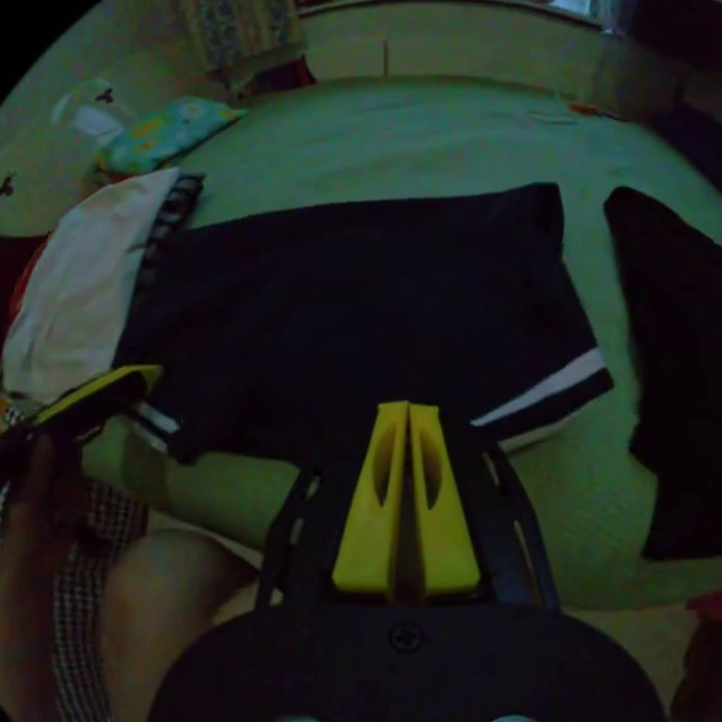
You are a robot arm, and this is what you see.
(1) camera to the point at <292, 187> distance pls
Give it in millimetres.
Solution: 450mm
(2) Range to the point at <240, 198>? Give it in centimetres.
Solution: 48.1cm
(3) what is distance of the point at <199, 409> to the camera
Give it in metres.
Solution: 0.266m
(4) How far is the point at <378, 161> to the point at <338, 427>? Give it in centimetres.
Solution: 45.1cm
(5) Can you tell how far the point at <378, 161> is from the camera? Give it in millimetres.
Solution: 447mm
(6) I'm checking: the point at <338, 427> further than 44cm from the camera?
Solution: no
